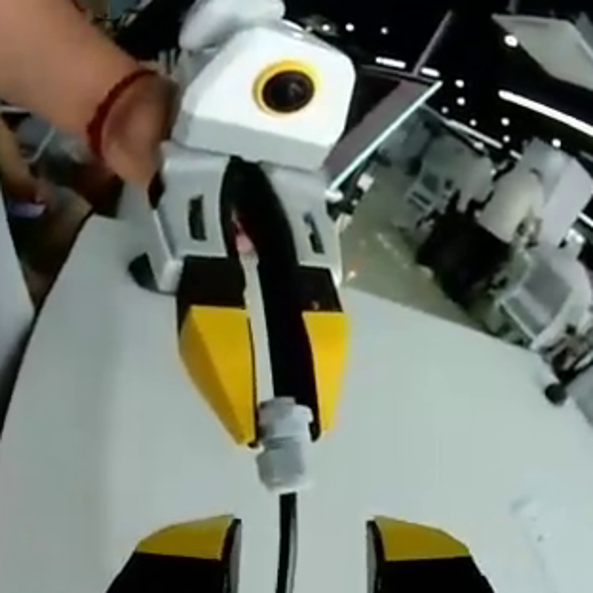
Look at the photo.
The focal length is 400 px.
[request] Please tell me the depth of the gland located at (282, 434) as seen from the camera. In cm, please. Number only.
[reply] 12.9
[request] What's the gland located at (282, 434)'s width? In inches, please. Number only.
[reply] 0.7
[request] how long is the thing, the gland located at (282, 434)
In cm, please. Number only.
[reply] 3.2
